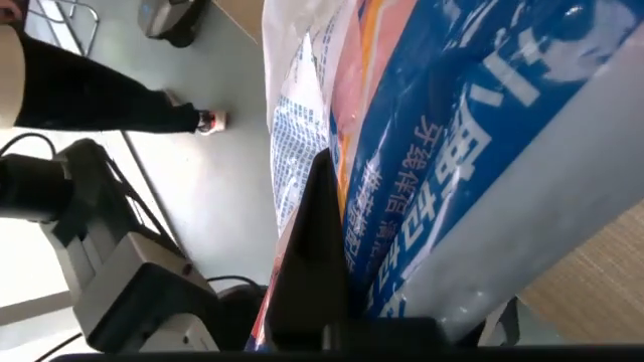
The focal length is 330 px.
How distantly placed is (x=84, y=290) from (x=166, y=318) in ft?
0.381

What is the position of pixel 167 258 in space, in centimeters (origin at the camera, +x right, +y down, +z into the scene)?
(-18.3, 9.5, 38.7)

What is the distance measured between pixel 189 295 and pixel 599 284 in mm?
385

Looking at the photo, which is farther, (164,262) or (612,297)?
(164,262)

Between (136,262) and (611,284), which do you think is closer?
(611,284)

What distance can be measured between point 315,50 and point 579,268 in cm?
24.1

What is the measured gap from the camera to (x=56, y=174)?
1.438 feet

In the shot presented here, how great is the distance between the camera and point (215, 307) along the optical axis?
0.392 m

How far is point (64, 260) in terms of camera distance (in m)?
0.425

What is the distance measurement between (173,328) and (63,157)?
0.966 ft

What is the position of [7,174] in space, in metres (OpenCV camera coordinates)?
(-0.382, -0.005, 0.394)

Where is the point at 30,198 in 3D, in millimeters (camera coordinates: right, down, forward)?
(-371, 25, 413)

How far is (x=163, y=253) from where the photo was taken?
0.390m

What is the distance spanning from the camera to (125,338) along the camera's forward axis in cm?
37.6

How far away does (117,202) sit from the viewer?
418 mm

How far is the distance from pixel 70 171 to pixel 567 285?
0.577 m

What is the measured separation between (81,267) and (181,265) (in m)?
0.140

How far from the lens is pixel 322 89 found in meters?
0.117

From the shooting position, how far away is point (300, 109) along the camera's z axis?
135 mm

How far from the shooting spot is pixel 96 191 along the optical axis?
0.432 m

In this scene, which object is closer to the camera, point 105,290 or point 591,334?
point 591,334
